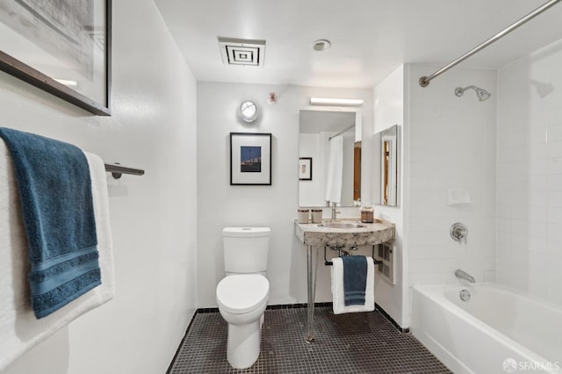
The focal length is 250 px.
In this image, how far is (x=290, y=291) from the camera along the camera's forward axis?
8.12 ft

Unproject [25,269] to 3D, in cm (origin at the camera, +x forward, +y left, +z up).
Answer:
(49, 50, -16)

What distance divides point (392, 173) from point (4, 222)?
2.29m

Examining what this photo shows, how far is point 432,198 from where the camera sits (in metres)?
2.07

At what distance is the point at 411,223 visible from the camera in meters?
2.05

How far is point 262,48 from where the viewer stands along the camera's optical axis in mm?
1777

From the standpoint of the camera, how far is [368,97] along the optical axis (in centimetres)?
255

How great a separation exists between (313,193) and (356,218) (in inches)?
20.3

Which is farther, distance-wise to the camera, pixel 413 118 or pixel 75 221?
pixel 413 118

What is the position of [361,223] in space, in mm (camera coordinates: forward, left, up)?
(2350, -765, -347)

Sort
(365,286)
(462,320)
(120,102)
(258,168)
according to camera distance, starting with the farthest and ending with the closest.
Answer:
(258,168)
(365,286)
(462,320)
(120,102)

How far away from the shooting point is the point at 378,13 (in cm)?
145

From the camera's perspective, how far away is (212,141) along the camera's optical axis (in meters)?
2.38

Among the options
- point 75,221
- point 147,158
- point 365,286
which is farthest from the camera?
point 365,286

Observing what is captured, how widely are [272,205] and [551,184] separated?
2.13 metres

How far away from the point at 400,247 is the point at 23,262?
2.22 meters

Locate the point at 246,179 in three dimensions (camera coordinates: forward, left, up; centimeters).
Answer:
(241, 34, 7)

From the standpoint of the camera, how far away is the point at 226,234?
7.17 feet

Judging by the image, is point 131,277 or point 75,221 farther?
point 131,277

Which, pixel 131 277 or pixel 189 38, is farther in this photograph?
pixel 189 38

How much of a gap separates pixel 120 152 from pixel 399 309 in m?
2.31

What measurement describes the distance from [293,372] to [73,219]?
1631 mm

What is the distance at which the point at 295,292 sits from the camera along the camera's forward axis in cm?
248
